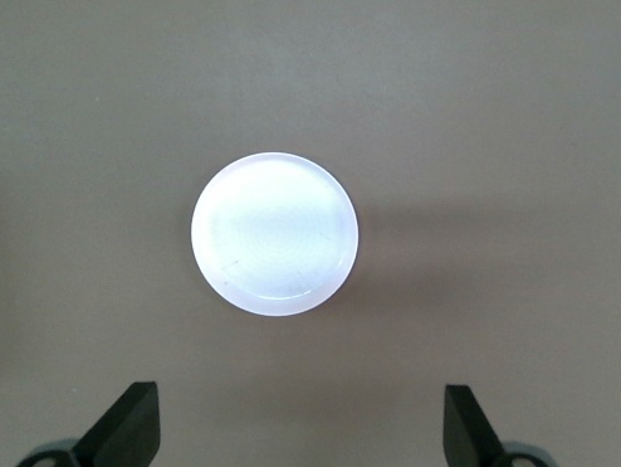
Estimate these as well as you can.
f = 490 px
Work out how far the surface at [307, 267] is from the camera's viewpoint. [cm] Number only.
56.2
Quick one: depth of the surface at [412, 212]? [cm] Number only.
54.8
depth from camera for the surface at [8, 113]
[cm] Number only.
55.8
The surface at [265, 102] is how far from the camera? [cm] Number only.
53.8
I want to know how far the surface at [421, 154] is from the camera. [cm] Number only.
53.6
Work out how far the surface at [444, 135] is from the camera's viewpoint. [cm] Number only.
53.1
